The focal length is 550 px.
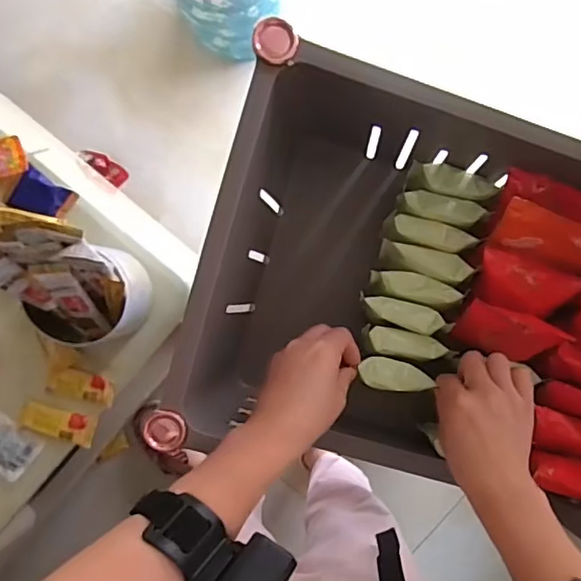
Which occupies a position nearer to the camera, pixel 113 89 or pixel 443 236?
pixel 443 236

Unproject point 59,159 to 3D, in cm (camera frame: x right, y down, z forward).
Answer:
(-40.4, -22.8, 114.3)

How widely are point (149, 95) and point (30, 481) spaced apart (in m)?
0.790

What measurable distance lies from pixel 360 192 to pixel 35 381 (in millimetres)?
574

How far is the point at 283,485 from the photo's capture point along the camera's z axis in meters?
1.235

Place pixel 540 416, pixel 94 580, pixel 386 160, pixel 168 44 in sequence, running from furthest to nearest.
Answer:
pixel 168 44
pixel 386 160
pixel 540 416
pixel 94 580

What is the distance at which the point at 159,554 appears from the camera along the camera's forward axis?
0.326 meters

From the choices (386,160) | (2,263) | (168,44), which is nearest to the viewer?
(386,160)

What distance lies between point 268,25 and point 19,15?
103.2cm

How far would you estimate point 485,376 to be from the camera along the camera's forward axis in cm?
39.8

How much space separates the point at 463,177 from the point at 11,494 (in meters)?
0.773

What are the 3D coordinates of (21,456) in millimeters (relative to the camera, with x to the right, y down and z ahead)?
(-361, 239, 823)

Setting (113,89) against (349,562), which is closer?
(349,562)

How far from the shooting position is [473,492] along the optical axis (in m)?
0.377

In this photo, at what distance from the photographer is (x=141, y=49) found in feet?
4.048

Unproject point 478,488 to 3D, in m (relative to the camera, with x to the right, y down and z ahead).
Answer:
(0.141, 0.148, 0.374)

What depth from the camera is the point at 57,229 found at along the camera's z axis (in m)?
0.668

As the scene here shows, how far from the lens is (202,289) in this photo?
40.4 centimetres

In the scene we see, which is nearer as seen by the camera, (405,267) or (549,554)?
(549,554)

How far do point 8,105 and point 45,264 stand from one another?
0.575 meters

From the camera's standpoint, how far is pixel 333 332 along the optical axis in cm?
43.9

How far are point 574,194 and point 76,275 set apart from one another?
21.41 inches

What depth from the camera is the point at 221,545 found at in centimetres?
34.2
